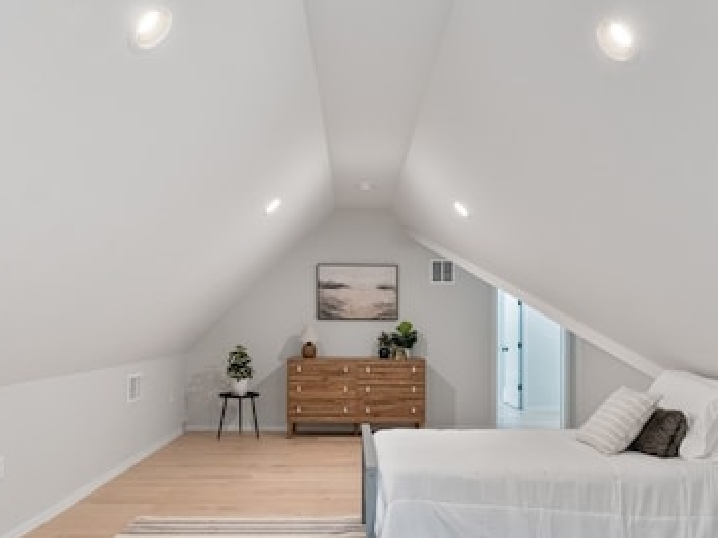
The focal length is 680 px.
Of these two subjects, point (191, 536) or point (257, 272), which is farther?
point (257, 272)

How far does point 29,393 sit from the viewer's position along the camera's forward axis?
12.4 feet

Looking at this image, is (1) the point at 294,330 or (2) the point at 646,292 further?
(1) the point at 294,330

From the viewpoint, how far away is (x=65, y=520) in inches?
153

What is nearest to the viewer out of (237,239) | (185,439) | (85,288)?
(85,288)

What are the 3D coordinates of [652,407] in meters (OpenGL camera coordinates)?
(1.42, -0.67, -3.22)

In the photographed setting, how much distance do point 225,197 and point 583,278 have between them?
2.08 metres

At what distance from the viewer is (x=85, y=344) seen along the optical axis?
4049 millimetres

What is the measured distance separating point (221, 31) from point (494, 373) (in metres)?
5.47

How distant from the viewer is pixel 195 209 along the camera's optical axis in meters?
3.76

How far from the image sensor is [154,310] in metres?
4.69

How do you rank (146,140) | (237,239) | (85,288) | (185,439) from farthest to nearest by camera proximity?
(185,439)
(237,239)
(85,288)
(146,140)

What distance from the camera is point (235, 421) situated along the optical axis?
714 cm

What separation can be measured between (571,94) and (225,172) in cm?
199

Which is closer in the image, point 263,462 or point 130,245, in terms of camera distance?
point 130,245

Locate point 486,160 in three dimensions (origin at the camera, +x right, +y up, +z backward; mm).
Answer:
(650, 545, -3491)

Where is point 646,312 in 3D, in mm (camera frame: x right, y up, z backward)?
(1434, -222, -3357)

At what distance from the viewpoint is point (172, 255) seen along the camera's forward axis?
407 cm

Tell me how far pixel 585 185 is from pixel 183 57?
1.60 metres

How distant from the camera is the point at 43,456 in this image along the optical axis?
154 inches

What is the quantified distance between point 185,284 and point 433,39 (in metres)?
2.55

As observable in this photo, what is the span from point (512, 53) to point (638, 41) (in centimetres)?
70

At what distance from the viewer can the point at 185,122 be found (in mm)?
2845
